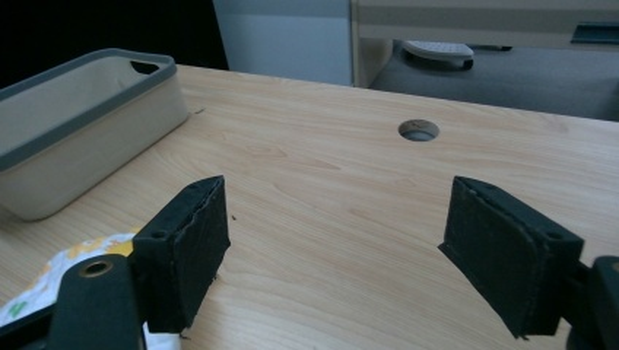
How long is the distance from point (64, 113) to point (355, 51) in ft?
3.88

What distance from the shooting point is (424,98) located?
45.0 cm

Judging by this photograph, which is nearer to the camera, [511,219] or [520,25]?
[511,219]

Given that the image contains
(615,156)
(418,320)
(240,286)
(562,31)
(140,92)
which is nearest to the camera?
(418,320)

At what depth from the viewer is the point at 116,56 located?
0.51 meters

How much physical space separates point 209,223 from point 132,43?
1196 mm

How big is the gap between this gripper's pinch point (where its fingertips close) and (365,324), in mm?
158

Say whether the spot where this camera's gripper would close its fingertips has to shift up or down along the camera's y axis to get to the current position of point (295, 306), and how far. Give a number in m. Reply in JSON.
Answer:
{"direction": "down", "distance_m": 0.096}

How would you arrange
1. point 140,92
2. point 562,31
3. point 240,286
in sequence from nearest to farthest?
point 240,286, point 140,92, point 562,31

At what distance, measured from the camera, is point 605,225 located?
0.871 feet

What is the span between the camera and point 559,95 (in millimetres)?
1360

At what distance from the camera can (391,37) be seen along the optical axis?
1.33m

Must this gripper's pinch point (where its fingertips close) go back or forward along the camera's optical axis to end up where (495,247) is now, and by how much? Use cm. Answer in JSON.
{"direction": "back", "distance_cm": 3.7}

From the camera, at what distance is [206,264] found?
0.08 metres

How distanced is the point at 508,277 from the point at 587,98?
5.647ft

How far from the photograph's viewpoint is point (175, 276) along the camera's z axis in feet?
0.21

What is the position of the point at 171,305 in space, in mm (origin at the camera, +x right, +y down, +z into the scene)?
(-29, 28, 67)

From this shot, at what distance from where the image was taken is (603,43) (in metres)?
1.01

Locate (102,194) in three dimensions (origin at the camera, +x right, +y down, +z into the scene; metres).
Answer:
(-0.246, 0.024, 0.376)

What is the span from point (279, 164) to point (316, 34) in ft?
3.93

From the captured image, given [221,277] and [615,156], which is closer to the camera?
[221,277]

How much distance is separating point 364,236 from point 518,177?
0.17 m

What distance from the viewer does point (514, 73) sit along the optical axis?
154.3cm

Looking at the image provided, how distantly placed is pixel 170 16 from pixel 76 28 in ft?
1.02

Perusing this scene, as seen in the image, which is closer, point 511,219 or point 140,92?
point 511,219

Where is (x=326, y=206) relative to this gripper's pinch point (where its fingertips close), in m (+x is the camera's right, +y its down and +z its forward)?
(0.009, 0.025, 0.207)

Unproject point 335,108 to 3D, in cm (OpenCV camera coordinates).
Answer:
(3.8, -9.5, 45.9)
